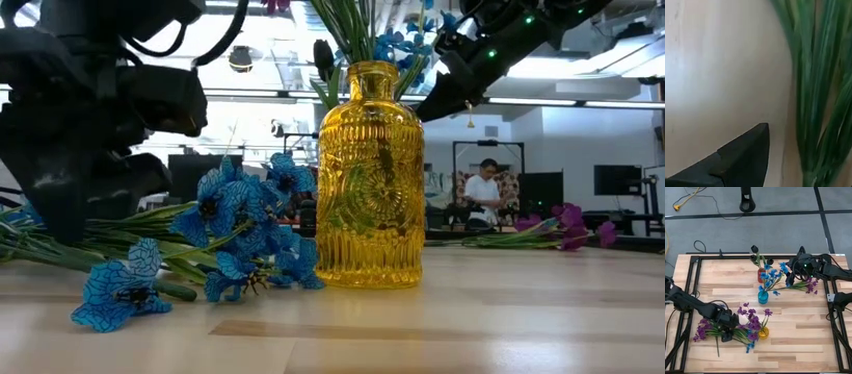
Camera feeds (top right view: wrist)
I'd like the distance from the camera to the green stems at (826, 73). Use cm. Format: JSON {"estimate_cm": 11.0}
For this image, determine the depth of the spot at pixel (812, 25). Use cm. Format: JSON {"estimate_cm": 11.0}
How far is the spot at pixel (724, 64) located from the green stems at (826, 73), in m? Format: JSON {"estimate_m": 0.050}
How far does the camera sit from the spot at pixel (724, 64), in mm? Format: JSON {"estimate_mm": 111}
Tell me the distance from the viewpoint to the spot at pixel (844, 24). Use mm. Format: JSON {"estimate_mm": 109}
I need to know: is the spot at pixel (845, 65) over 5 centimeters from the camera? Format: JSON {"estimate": true}
